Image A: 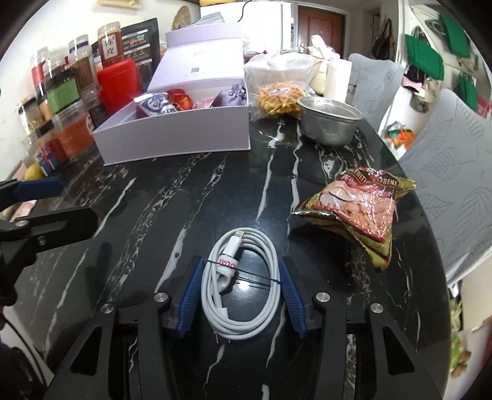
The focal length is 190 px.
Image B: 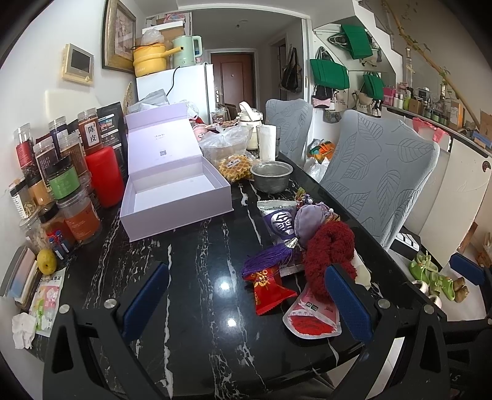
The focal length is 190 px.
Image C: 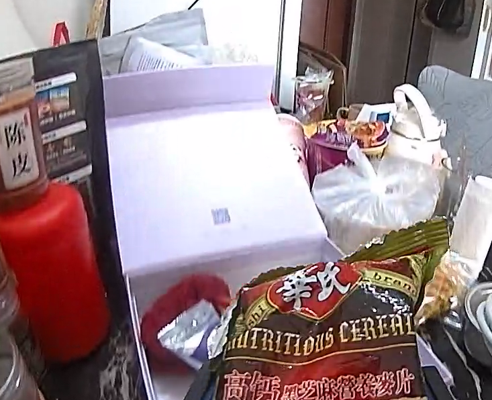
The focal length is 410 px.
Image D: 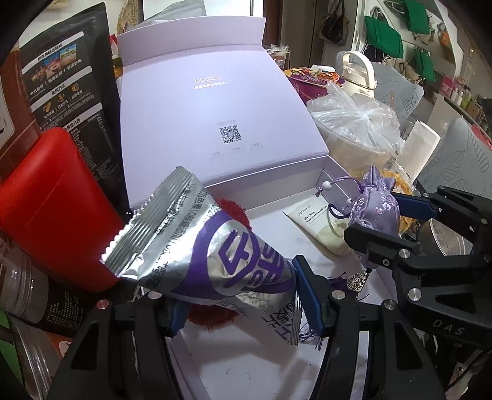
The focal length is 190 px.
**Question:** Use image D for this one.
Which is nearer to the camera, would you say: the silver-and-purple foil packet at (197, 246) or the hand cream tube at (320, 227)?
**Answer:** the silver-and-purple foil packet

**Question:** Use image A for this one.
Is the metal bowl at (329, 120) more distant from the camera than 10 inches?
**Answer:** no

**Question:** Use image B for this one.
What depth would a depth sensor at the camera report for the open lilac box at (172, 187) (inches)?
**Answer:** about 18.9 inches

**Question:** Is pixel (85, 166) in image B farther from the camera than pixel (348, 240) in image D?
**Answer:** yes

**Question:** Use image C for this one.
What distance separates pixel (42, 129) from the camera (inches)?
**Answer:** about 15.4 inches

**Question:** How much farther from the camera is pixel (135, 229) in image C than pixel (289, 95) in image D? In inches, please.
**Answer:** 8.3 inches

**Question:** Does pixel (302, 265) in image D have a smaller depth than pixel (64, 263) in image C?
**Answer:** yes

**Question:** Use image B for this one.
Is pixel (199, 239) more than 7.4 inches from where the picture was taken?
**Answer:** yes

